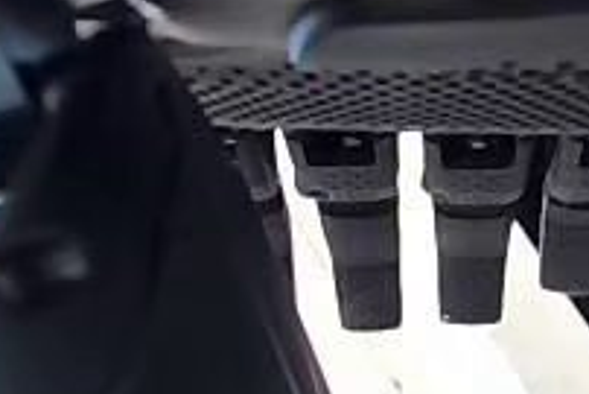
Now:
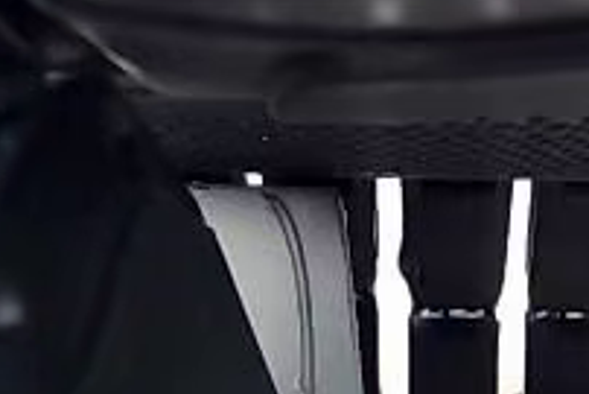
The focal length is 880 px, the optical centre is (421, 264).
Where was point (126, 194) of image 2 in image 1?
on the gripper
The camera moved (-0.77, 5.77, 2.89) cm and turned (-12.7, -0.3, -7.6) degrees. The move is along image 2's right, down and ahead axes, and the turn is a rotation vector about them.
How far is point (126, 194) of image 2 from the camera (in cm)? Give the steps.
Same point in image 1: it moves with the camera, so can't triangulate
Estimated depth: about 6.1 cm
